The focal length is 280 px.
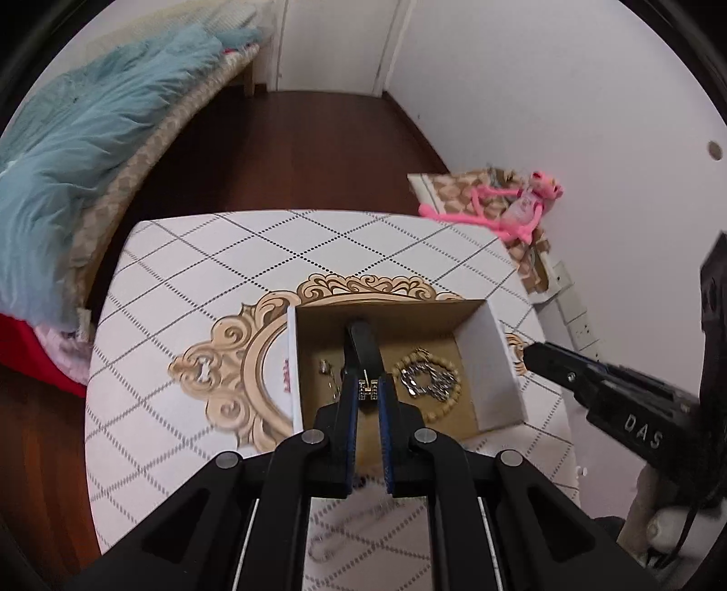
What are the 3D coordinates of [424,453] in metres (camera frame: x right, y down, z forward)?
(0.017, 0.040, 0.069)

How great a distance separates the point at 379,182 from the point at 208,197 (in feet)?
2.455

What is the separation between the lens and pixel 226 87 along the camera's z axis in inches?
57.32

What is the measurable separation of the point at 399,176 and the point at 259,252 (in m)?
1.129

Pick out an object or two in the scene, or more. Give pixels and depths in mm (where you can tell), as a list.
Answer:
- black strap (364, 350): 216 mm
- open white cardboard box (493, 364): 236 mm
- beaded bracelet (448, 400)
- worktop (191, 291): 263 mm
- small gold H-shaped earring (368, 390): 213 mm

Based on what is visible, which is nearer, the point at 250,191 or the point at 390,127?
the point at 250,191

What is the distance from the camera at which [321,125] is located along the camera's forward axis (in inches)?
54.30

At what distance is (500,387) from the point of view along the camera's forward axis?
226mm

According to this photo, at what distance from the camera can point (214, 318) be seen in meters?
0.254

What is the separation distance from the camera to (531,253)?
75.8cm

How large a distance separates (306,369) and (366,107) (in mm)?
2104

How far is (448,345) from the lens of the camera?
0.293 m

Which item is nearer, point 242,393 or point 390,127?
point 242,393

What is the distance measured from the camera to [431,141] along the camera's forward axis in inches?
52.34

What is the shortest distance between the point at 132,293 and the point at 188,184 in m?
0.997

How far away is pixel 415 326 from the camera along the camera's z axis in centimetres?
26.4

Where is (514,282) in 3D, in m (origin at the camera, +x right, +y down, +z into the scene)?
(0.221, -0.040, 0.373)

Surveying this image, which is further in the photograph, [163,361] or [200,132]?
[200,132]
